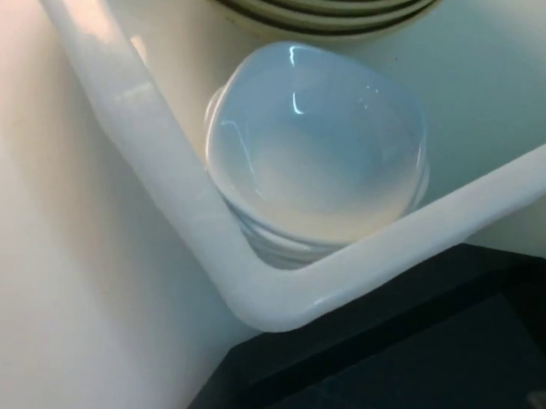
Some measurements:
the bowl at pixel (316,130) width - 133 mm.
